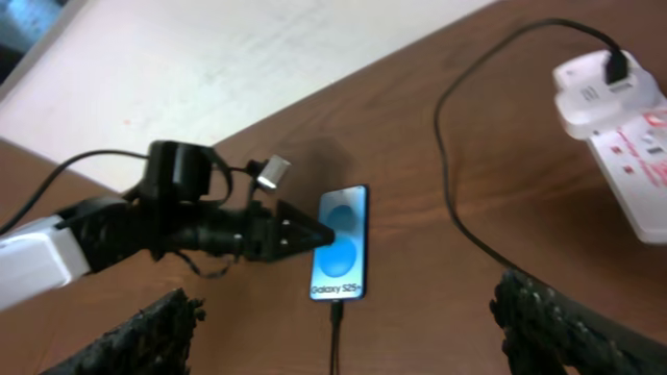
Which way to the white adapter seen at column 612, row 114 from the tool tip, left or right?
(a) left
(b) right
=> (b)
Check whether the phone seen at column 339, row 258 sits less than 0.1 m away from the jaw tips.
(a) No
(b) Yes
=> (a)
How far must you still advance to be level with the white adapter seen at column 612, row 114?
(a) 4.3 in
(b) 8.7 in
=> (b)
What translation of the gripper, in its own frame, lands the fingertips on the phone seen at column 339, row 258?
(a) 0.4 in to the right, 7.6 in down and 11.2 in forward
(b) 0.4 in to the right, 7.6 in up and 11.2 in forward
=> (a)
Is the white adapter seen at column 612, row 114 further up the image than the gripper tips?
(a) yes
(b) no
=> (a)
